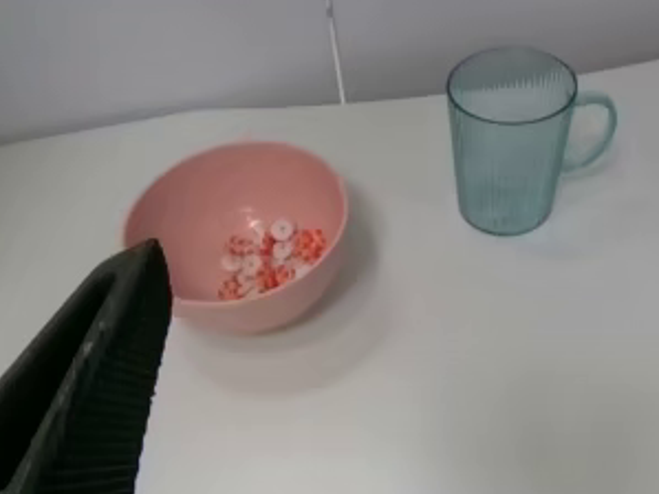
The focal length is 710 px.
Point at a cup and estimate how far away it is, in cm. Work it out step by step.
Position in the image: (516, 100)
Endpoints: (457, 192), (565, 67)
Apparent size = √((565 − 457)² + (192 − 67)²) = 165 px
Real size ≈ 10.9 cm
Distance = focal length × real size ÷ apparent size = 710 × 10.9 ÷ 165 = 46.9 cm
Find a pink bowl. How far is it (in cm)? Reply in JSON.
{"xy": [243, 184], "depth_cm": 52.0}
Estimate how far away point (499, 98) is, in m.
0.505
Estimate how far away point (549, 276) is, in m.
0.491
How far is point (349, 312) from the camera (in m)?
0.489
